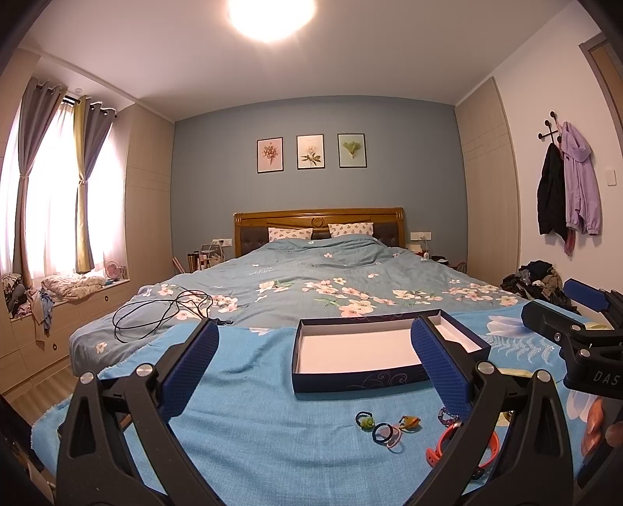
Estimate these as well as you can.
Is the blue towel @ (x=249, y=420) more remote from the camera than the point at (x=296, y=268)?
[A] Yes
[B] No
B
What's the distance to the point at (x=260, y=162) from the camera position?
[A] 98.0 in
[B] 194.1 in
A
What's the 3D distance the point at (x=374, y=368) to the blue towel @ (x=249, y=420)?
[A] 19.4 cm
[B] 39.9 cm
A
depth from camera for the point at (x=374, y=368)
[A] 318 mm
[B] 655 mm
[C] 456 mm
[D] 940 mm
A
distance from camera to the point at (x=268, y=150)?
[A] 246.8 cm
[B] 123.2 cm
A
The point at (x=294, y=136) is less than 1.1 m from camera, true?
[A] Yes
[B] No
B
